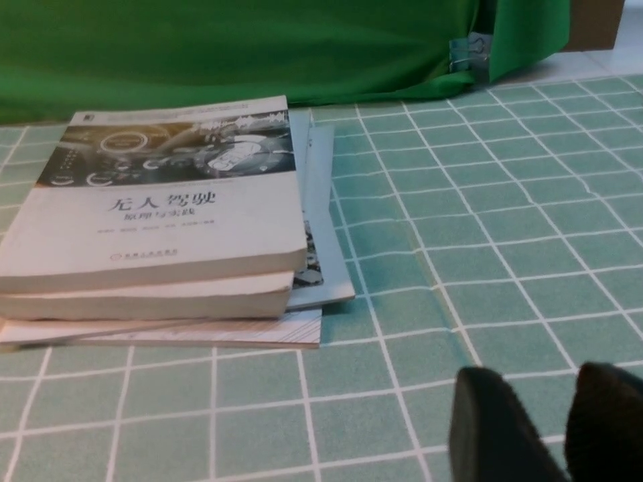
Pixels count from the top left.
Q1. Depth ordering question: the spot at pixel (466, 169) in front of the spot at pixel (248, 75) relative to the camera?
A1. yes

Q2. I want to know how far the spot at pixel (259, 353) is from the camera. Measure in centimetres. Just the number.
A2. 31.0

Q3. For this image, is the spot at pixel (635, 146) less than 30 cm away from the camera?
A3. no

Q4. Which is closest to the camera between the spot at pixel (351, 381) and the spot at pixel (220, 112)?
A4. spot at pixel (351, 381)

Q5. What's the distance from my viewpoint to the spot at pixel (312, 391) in centimetres? Just the number.
A5. 29.0

